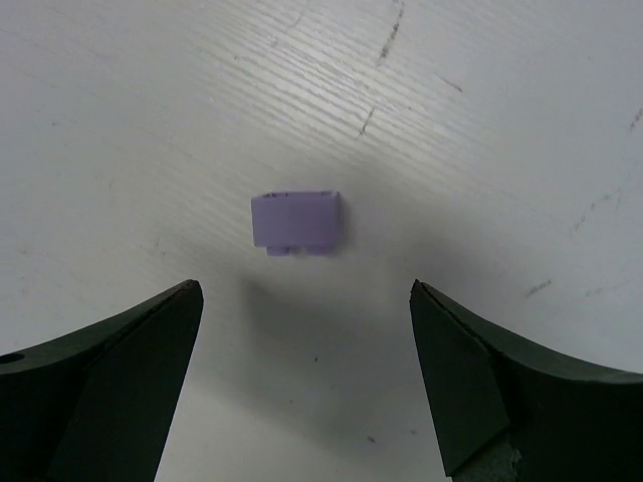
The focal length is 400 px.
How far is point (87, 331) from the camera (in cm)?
9.3
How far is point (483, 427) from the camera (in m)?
0.08
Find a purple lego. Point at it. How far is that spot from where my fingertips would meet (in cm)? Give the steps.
Where the fingertips would meet: at (305, 290), depth ≈ 14.9 cm
Purple lego: at (288, 220), depth ≈ 15.2 cm
Ahead = object depth − fingertip depth = 15.2 − 14.9 = 0.3 cm
Right of the fingertips ≈ -0.6 cm
Down from the fingertips ≈ -2.7 cm
Straight-line distance = √(ahead² + right² + down²) = √(0.3² + (-0.6)² + (-2.7)²) = 2.8 cm
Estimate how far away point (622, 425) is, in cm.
5.0
